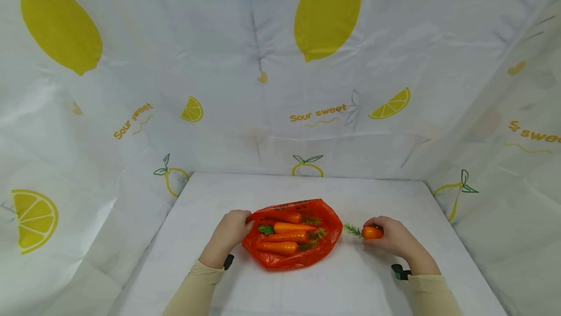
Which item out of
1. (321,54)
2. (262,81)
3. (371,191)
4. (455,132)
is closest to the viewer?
(321,54)

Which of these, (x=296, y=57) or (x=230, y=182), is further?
(x=230, y=182)

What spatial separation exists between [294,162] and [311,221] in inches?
9.89

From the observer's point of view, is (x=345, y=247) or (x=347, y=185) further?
(x=347, y=185)

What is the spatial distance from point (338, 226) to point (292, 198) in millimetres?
240

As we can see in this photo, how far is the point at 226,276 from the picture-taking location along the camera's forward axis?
603mm

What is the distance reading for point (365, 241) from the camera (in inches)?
22.91

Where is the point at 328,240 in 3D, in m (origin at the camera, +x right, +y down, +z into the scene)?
(0.156, 0.266, 0.599)

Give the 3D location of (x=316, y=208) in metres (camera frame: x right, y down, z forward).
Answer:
(0.138, 0.185, 0.676)

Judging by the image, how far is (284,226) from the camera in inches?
26.59

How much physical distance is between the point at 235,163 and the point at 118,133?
1.355 feet

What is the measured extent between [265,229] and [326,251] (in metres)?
0.200

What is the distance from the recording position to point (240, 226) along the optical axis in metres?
0.546

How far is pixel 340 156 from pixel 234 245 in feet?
1.646

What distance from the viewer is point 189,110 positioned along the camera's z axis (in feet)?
2.156

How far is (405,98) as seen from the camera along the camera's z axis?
1.919 ft

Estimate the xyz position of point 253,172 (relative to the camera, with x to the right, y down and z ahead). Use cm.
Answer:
(-9.5, 7.0, 90.0)

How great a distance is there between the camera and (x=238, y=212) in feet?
1.900

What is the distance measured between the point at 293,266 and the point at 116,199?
0.533 meters

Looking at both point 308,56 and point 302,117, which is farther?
point 302,117

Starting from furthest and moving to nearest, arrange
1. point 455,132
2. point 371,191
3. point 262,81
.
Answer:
point 371,191 → point 455,132 → point 262,81

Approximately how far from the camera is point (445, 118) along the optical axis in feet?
1.995

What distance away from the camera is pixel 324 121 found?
64.0 centimetres
